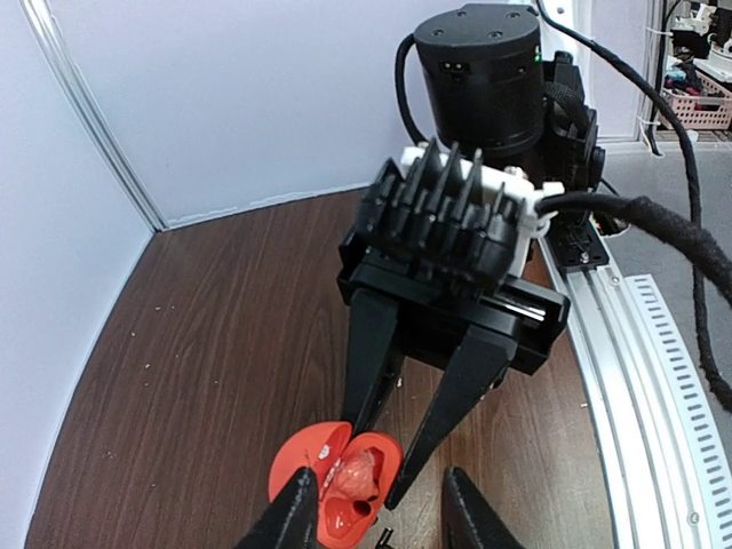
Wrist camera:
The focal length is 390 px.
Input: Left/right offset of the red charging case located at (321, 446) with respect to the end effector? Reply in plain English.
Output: The left/right displacement of the red charging case relative to the tool tip is 2.0 cm to the left.
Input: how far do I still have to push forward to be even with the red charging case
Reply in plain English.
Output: The approach depth from the fingertips to the red charging case is about 2.5 cm.
